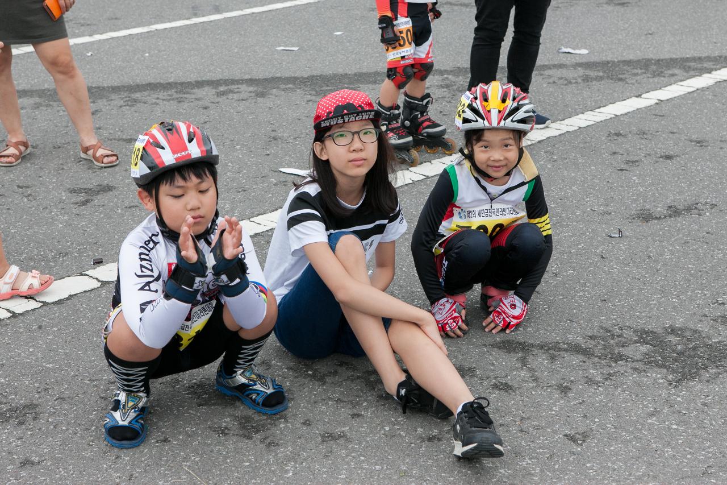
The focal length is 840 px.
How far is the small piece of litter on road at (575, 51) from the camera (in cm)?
864.8
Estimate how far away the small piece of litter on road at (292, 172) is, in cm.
547.3
